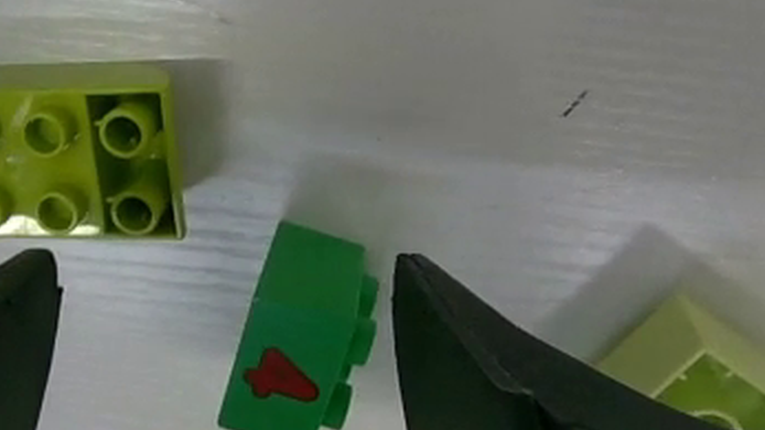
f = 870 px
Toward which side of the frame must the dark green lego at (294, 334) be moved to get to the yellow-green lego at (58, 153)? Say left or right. left
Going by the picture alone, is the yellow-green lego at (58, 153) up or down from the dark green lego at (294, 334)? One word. up
